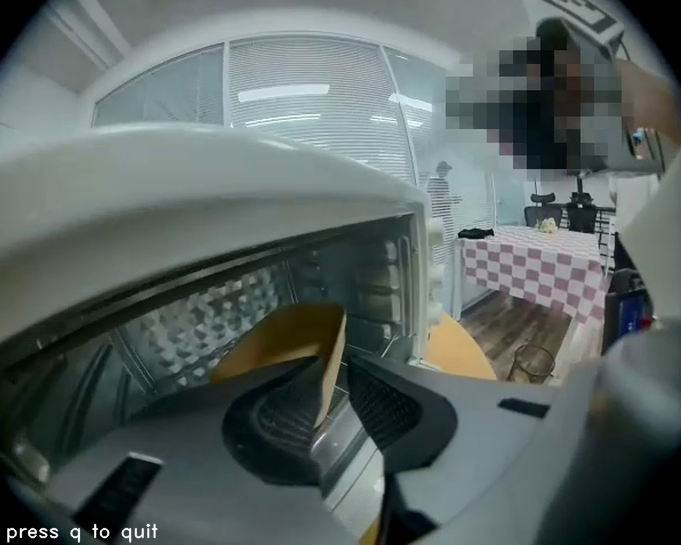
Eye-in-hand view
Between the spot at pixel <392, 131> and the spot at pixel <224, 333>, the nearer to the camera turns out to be the spot at pixel <224, 333>.
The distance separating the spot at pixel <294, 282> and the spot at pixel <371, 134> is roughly 101.5 cm.
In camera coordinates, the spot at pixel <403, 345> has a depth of 24.4 cm.
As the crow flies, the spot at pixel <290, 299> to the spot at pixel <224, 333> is 14.3 cm.
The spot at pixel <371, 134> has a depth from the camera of 83.8 cm.
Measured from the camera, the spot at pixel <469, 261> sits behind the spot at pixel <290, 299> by 76.5 cm.
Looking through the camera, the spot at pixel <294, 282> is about 33.9 cm away.
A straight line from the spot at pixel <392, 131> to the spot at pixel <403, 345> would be 119.4 cm long.
